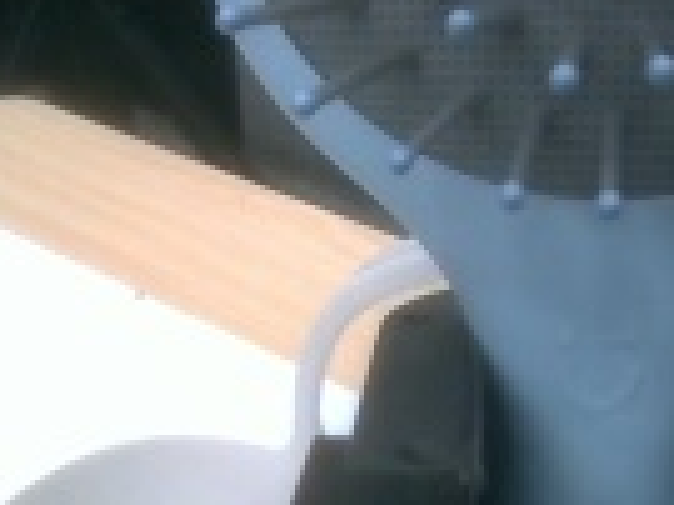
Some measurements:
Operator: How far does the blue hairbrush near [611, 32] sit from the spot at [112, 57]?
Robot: ~158.6 centimetres.
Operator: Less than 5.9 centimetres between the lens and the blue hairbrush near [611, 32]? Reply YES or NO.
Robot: NO.
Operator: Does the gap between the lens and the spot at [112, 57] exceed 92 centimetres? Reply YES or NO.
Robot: YES.
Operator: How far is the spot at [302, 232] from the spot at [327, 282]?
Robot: ~3.9 centimetres.
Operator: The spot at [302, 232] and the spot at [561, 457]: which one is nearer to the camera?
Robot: The spot at [561, 457].
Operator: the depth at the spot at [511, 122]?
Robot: ~8.3 centimetres.
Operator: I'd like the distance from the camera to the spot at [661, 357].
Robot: ~8.5 centimetres.
